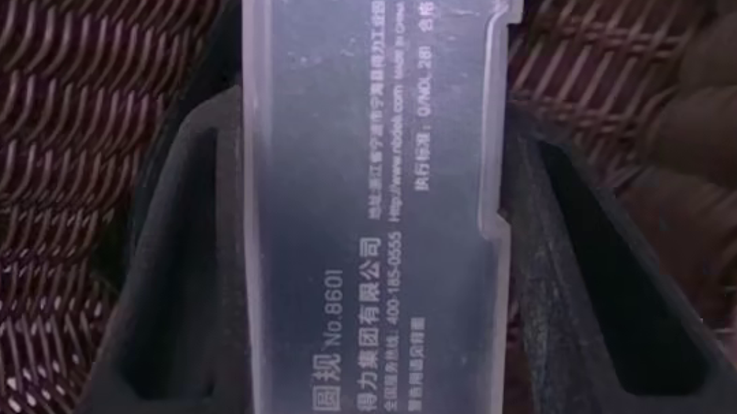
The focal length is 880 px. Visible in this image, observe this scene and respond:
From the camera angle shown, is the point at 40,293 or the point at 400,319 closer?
the point at 400,319

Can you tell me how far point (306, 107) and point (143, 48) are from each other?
12.0cm

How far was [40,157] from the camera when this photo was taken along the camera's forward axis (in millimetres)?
230

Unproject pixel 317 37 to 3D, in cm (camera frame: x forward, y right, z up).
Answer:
(13.6, -0.8, 2.6)

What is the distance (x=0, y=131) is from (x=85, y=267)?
0.205ft

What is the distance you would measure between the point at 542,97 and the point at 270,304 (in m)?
0.120

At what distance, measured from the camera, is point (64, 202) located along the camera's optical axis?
24.5 centimetres

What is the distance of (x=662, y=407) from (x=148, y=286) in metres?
0.065

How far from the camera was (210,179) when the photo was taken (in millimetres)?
138

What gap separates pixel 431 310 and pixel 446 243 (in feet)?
0.037

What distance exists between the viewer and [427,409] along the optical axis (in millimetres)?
149

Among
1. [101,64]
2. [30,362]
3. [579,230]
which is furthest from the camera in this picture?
[30,362]

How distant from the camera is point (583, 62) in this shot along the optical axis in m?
0.233

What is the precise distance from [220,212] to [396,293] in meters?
0.032

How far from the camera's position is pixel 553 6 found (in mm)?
235

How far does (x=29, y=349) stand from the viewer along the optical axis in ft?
0.834

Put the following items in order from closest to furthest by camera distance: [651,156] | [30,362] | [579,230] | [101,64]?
[579,230]
[651,156]
[101,64]
[30,362]

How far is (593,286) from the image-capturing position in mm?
124

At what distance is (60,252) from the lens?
254mm

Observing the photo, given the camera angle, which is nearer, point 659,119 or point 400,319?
point 400,319

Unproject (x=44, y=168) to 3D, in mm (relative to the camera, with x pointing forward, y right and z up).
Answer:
(233, -88, 10)

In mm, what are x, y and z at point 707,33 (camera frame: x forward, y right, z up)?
(211, 80, 41)

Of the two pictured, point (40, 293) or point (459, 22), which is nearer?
point (459, 22)
